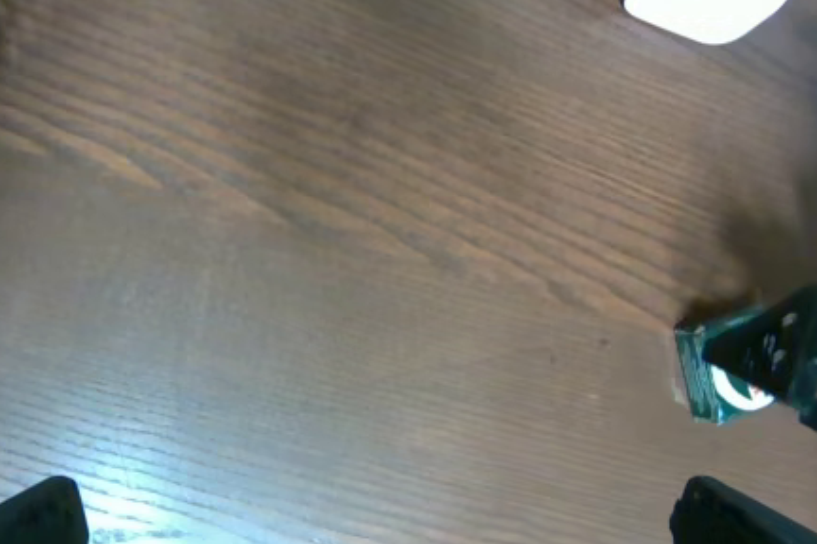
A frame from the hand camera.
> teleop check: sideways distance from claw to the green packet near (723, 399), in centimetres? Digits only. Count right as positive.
22.5
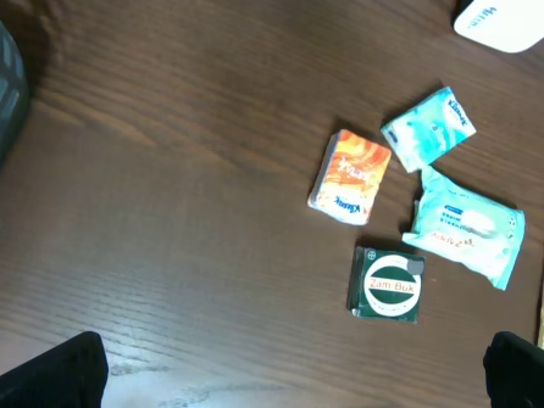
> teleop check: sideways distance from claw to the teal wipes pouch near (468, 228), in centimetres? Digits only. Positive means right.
16.5
